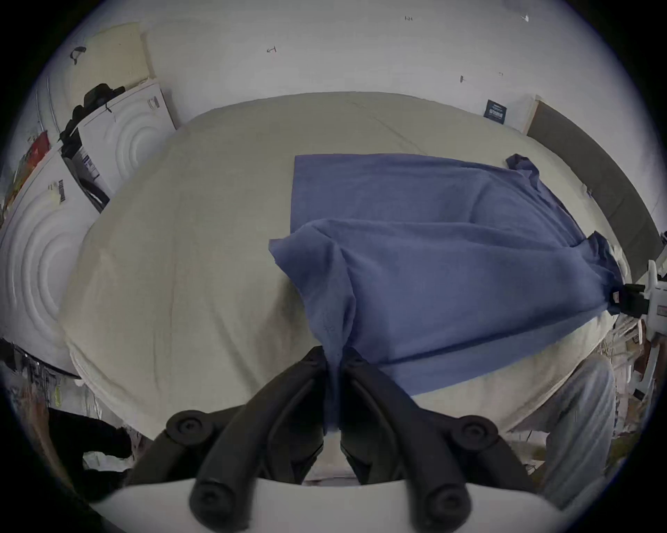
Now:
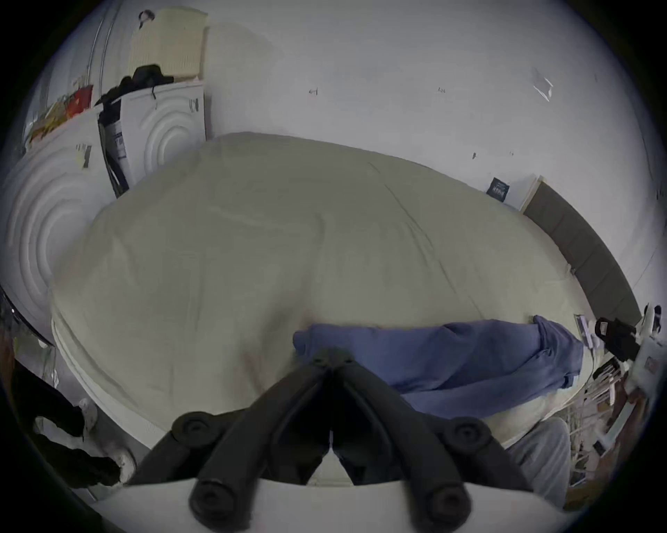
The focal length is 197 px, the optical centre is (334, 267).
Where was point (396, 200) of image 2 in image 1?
[380, 125]
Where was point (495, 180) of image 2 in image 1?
[490, 102]
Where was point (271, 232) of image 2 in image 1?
[238, 183]
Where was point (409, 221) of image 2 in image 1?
[398, 141]
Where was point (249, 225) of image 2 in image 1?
[215, 185]
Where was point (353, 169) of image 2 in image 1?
[328, 108]
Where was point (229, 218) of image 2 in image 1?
[196, 185]
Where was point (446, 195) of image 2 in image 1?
[438, 117]
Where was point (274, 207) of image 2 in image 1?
[241, 160]
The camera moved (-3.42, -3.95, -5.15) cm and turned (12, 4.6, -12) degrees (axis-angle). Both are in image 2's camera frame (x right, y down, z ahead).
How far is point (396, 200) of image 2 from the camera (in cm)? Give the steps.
Same point in image 1: (380, 125)
Lens distortion: too large to triangulate
Depth ≈ 48.6 cm
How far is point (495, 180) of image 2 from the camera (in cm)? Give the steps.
Same point in image 1: (490, 102)
Lens distortion: too large to triangulate
Depth ≈ 93.6 cm
